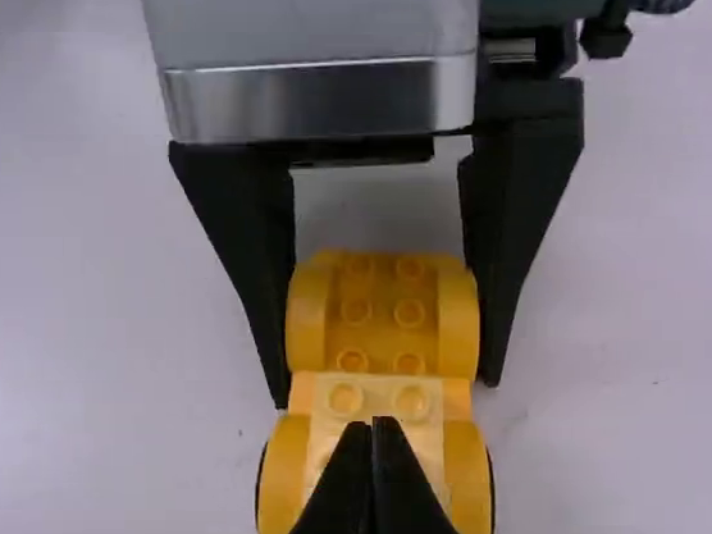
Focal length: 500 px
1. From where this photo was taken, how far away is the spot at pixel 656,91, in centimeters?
It's about 23 cm away.
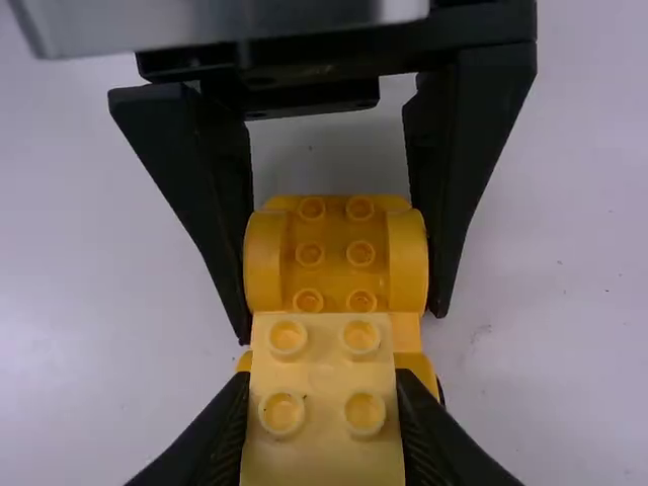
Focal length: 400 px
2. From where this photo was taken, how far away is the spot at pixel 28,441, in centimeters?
It's about 13 cm away.
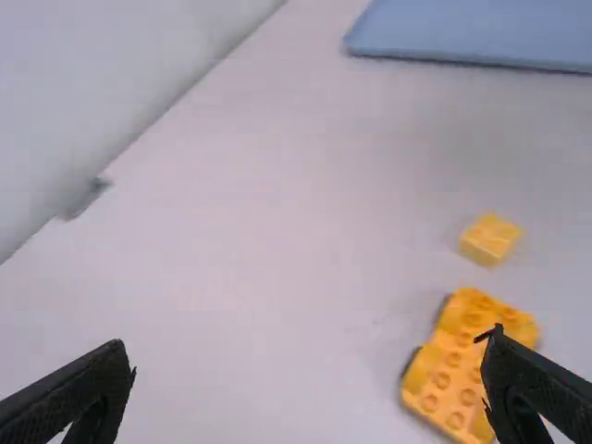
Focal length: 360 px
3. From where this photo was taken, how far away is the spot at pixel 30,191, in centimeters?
It's about 41 cm away.
